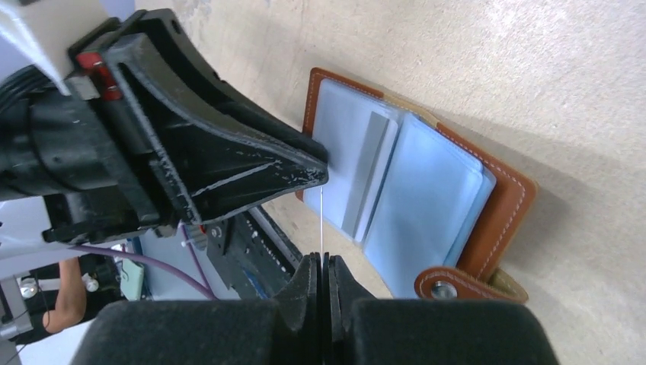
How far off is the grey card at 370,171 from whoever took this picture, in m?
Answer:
0.195 meters
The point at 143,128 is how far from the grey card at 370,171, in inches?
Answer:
4.7 inches
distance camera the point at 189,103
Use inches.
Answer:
5.9 inches
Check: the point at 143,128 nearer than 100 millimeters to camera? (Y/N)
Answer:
N
